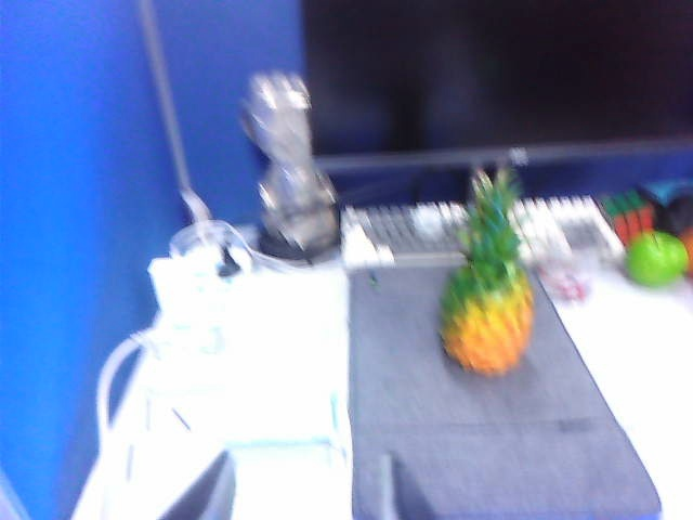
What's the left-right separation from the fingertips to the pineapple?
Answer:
Maybe 0.15 m right.
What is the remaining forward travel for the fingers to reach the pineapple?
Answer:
Estimated 0.37 m.
